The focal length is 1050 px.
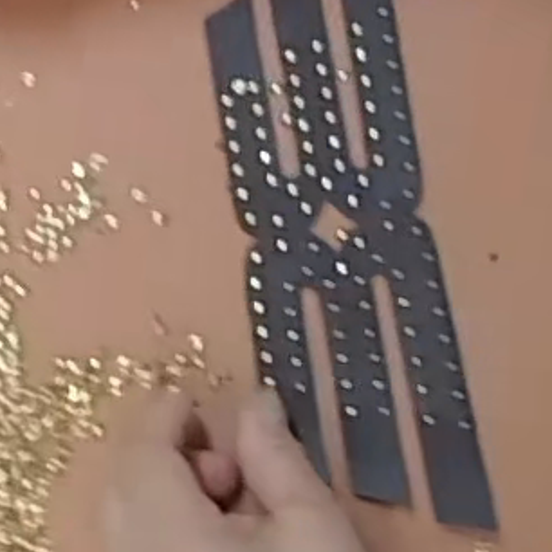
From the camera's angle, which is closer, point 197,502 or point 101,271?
point 197,502

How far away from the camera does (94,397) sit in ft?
1.20

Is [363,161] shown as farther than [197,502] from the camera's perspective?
Yes

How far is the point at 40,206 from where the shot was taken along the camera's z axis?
1.230 ft

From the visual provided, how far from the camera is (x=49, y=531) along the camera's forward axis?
35.6cm

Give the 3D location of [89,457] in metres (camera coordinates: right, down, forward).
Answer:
(-0.063, 0.061, 0.360)

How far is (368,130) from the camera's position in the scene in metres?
0.38

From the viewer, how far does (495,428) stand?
358mm

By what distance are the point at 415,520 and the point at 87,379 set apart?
12.2 centimetres

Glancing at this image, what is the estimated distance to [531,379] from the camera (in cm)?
36.4

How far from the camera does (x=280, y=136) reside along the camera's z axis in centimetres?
38.0

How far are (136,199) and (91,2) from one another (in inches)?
3.09

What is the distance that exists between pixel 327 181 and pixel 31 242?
10.7 cm

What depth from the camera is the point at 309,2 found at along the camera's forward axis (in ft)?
1.27

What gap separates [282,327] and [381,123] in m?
0.08

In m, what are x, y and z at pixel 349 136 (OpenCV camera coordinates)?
(0.026, -0.051, 0.380)

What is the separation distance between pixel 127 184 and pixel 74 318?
0.05 m

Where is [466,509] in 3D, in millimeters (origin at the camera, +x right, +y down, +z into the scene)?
(62, 76, 350)

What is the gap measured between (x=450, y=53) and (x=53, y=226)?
0.16 m

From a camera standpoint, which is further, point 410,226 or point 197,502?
point 410,226

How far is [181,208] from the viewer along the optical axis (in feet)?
1.24
